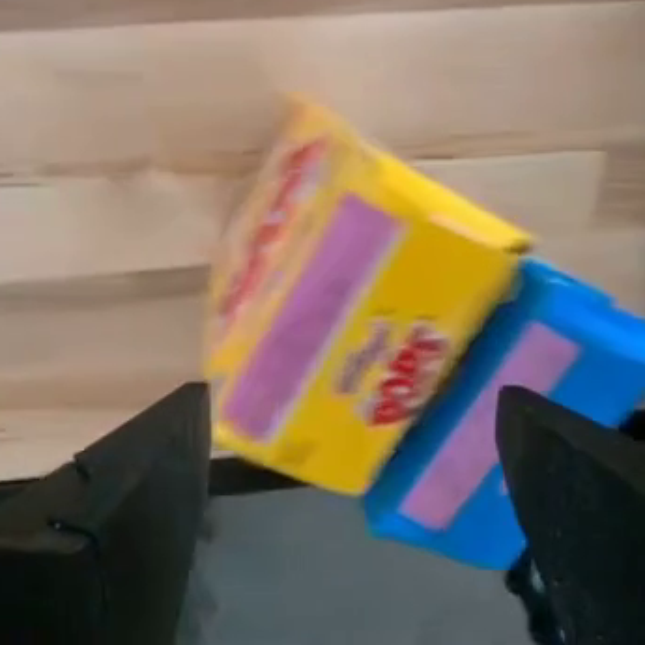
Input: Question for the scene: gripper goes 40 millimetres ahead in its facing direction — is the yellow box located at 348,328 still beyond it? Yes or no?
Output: no
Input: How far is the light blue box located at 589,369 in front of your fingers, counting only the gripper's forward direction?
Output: 2.5 centimetres
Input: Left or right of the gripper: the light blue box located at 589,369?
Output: right
